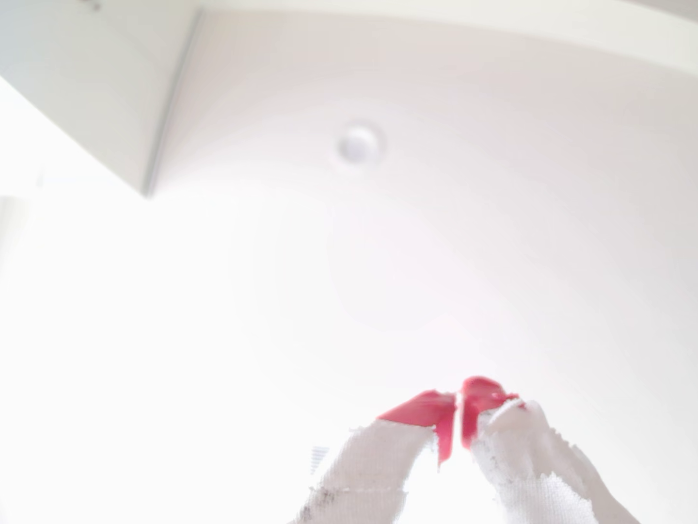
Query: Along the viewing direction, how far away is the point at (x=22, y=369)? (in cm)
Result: Estimated at 65.8cm.
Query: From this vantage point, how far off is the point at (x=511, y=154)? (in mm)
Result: That's 613mm.
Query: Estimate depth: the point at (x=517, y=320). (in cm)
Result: Roughly 60.0cm.
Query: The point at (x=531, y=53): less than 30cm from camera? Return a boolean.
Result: false
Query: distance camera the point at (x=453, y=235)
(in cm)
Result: Roughly 61.3cm from the viewpoint.
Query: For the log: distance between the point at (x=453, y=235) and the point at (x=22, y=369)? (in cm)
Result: Just about 57.5cm.
